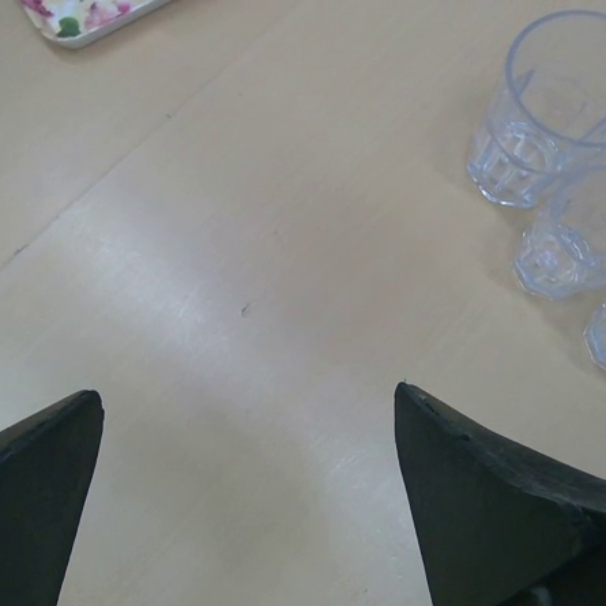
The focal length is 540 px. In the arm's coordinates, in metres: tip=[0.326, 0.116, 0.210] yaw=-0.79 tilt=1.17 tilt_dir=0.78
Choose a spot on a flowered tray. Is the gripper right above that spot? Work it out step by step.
Flowered tray: pixel (74, 23)
Spot straight below the gripper: (260, 451)
Error right in the picture ≈ -0.135 m
Error up in the picture ≈ 0.311 m
Picture right, in the arm's axes = (cos(yaw), sin(yaw)) = (cos(-0.79), sin(-0.79)) = (0.704, -0.710)
Picture up, in the arm's axes = (-sin(yaw), cos(yaw)) = (0.710, 0.704)
Move = error right * picture right + error up * picture up = -0.135 * (0.704, -0.710) + 0.311 * (0.710, 0.704) = (0.126, 0.315) m
Target = tip + move = (0.326, 0.116) + (0.126, 0.315) = (0.452, 0.431) m
Length of the move = sqrt(0.126^2 + 0.315^2) = 0.339 m
Lined up (within 0.02 m)? 0.339 >= 0.02, so no
